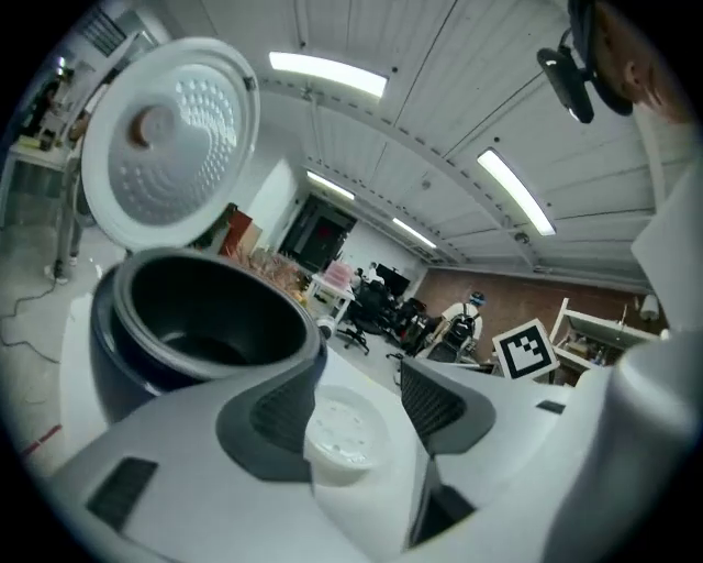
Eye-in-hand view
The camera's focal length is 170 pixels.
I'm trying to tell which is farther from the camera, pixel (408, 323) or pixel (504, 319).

pixel (408, 323)

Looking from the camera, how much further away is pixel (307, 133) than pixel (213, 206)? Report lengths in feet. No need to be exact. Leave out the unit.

7

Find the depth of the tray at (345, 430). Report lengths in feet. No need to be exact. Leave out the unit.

1

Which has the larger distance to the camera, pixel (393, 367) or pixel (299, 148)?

pixel (299, 148)

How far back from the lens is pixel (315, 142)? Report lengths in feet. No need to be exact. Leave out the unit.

9

